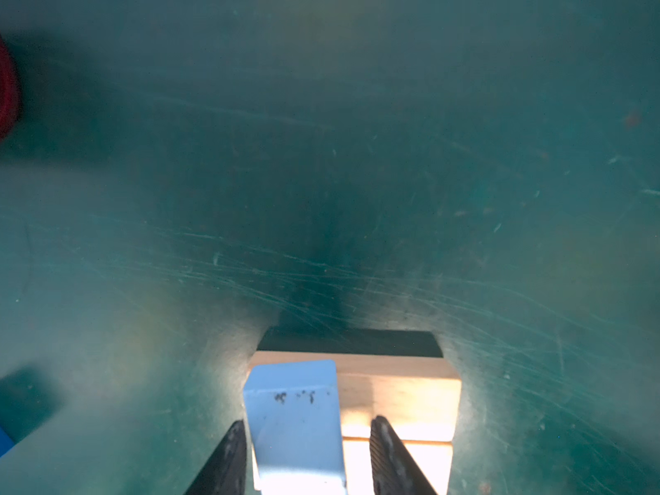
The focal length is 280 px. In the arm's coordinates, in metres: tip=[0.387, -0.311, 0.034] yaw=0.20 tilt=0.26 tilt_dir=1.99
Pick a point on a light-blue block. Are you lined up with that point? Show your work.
Light-blue block: at (295, 424)
Spot straight below the gripper: (304, 431)
Error right in the picture ≈ -0.002 m
Error up in the picture ≈ 0.010 m
Picture right, in the arm's axes = (cos(yaw), sin(yaw)) = (cos(0.20), sin(0.20)) = (0.980, 0.199)
Picture up, in the arm's axes = (-sin(yaw), cos(yaw)) = (-0.199, 0.980)
Move = error right × picture right + error up × picture up = -0.002 × (0.980, 0.199) + 0.010 × (-0.199, 0.980) = (-0.004, 0.009) m
Target = tip + move = (0.387, -0.311) + (-0.004, 0.009) = (0.383, -0.302) m
Length of the move = √((-0.004)² + 0.009²) = 0.010 m
Lined up (within 0.02 m)? 0.010 < 0.02, so yes
